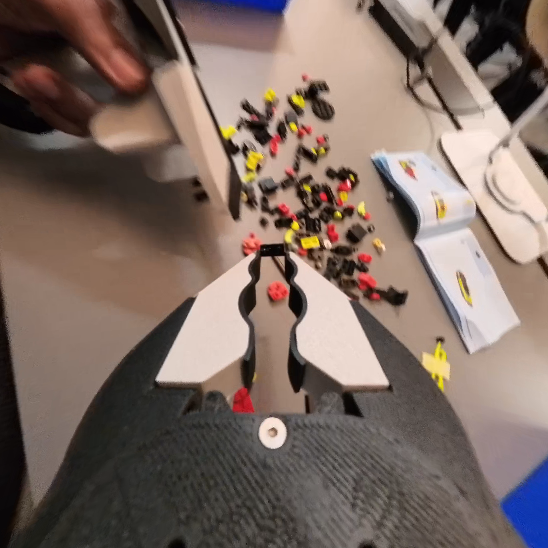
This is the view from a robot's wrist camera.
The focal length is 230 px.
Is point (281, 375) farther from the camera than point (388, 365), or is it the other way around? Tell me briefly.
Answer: Point (281, 375), by depth.
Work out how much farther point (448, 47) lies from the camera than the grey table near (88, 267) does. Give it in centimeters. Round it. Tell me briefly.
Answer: It's 31 cm deeper.
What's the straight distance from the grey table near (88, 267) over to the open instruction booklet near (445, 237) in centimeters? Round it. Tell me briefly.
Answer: My estimate is 37 cm.
